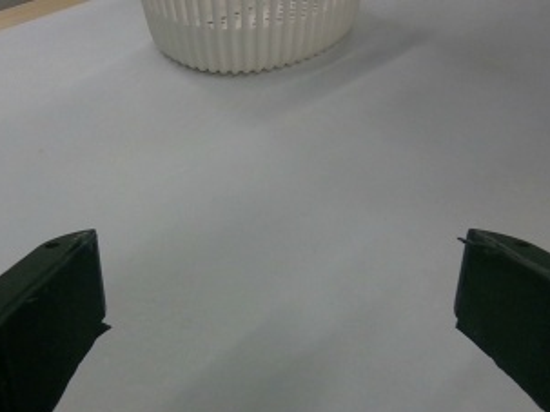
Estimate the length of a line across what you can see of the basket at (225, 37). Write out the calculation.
True size ≈ 12.4 cm
Edge pixels: (153, 36), (340, 36)
Size in the image = 340 - 153 = 187 px
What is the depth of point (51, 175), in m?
0.202
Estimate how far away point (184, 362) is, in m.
0.138
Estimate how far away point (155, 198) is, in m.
0.189
